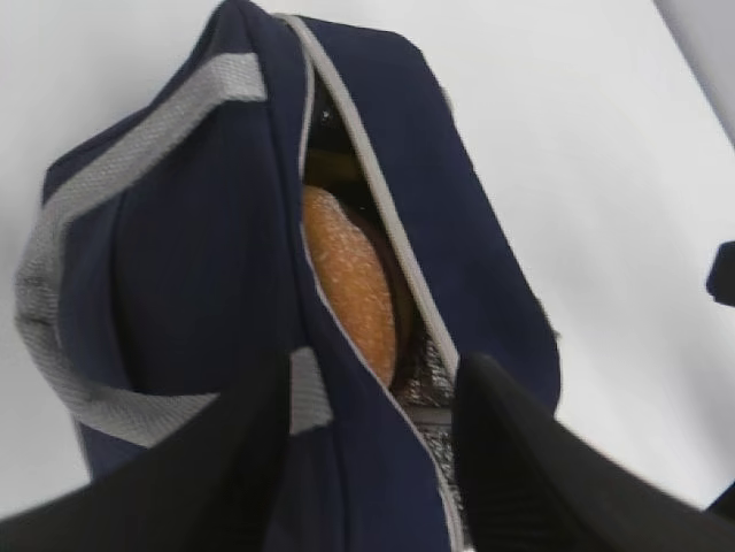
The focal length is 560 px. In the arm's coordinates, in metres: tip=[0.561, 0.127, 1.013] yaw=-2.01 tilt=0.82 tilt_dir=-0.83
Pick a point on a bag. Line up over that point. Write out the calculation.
Bag: at (241, 428)
Where the gripper would land: (324, 421)
Error right in the picture ~ -0.033 m
Error up in the picture ~ -0.008 m
Picture right, in the arm's axes = (cos(yaw), sin(yaw)) = (cos(-2.01), sin(-2.01)) = (-0.425, -0.905)
Picture up, in the arm's axes = (-sin(yaw), cos(yaw)) = (0.905, -0.425)
Move = error right * picture right + error up * picture up = -0.033 * (-0.425, -0.905) + (-0.008) * (0.905, -0.425) = (0.007, 0.033) m
Target = tip + move = (0.561, 0.127) + (0.007, 0.033) = (0.568, 0.160) m
Distance to move = sqrt(0.007**2 + 0.033**2) = 0.034 m
Lined up already (within 0.02 m)? 0.034 >= 0.02, so no
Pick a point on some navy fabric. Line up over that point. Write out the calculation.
Navy fabric: at (490, 311)
Where the gripper would land: (324, 421)
Error right in the picture ~ 0.083 m
Error up in the picture ~ 0.051 m
Picture right, in the arm's axes = (cos(yaw), sin(yaw)) = (cos(-2.01), sin(-2.01)) = (-0.425, -0.905)
Picture up, in the arm's axes = (-sin(yaw), cos(yaw)) = (0.905, -0.425)
Move = error right * picture right + error up * picture up = 0.083 * (-0.425, -0.905) + 0.051 * (0.905, -0.425) = (0.011, -0.097) m
Target = tip + move = (0.561, 0.127) + (0.011, -0.097) = (0.572, 0.030) m
Distance to move = sqrt(0.011**2 + (-0.097)**2) = 0.098 m
Lined up already (within 0.02 m)? 0.098 >= 0.02, so no
